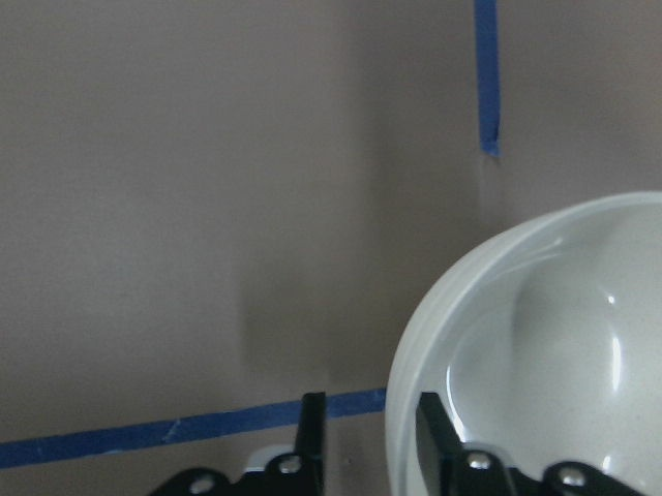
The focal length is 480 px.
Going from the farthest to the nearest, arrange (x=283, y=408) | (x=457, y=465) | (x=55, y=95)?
1. (x=283, y=408)
2. (x=55, y=95)
3. (x=457, y=465)

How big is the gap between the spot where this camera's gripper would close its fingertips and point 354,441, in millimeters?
46

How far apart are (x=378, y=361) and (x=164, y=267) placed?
9.3cm

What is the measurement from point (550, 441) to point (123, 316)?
0.187m

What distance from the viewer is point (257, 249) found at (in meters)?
0.185

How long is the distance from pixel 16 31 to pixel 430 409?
186mm

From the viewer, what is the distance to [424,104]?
192 mm

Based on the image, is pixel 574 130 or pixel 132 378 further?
pixel 574 130

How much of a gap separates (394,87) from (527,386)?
0.463 feet

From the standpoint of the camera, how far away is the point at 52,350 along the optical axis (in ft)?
0.576

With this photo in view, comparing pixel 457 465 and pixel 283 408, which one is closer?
pixel 457 465

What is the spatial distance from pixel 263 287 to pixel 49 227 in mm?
79

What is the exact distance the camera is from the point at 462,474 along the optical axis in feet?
0.353

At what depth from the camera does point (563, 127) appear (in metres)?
0.204

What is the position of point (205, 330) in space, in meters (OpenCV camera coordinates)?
(-0.049, 0.031, 0.185)

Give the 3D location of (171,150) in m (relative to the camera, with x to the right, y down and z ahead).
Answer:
(-0.060, -0.037, 0.176)

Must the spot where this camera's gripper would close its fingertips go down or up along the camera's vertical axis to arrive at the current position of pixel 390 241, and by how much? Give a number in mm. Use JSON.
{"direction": "up", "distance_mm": 61}

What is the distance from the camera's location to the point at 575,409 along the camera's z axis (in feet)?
0.701

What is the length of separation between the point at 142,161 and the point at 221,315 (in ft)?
0.211

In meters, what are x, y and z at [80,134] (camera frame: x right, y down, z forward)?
(-0.090, -0.041, 0.170)

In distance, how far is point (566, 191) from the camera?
0.207 meters

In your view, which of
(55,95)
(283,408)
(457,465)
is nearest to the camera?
(457,465)

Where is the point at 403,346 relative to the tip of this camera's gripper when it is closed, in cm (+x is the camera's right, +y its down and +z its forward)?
(1.6, -1.8, 3.5)

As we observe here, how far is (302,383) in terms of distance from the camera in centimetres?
19.4

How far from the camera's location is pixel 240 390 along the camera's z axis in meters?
0.189

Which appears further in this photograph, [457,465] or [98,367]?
[98,367]

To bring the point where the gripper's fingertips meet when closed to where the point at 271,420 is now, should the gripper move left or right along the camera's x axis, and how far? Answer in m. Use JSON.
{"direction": "left", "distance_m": 0.037}
